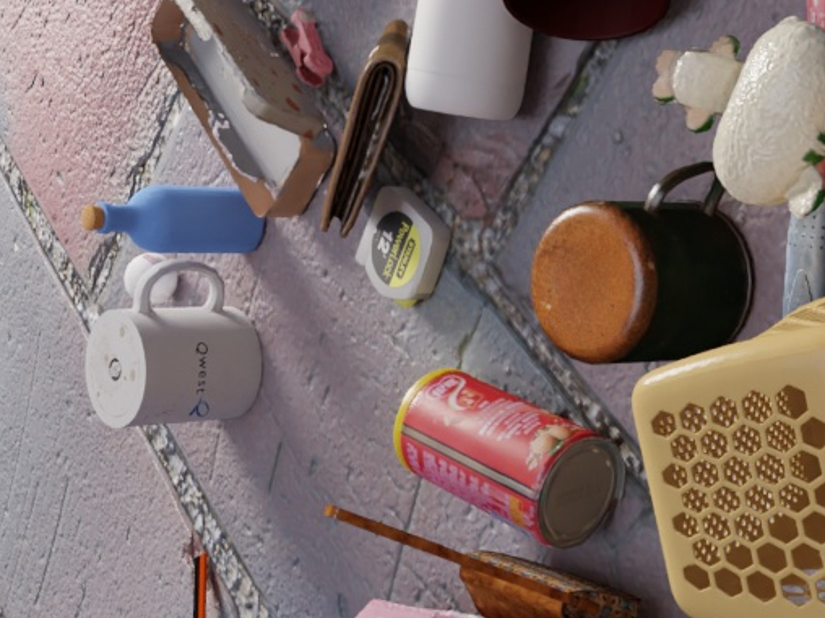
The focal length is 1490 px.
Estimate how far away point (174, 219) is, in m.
1.017
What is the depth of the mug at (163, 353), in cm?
106.6
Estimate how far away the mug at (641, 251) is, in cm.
74.9
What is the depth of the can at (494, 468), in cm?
83.6
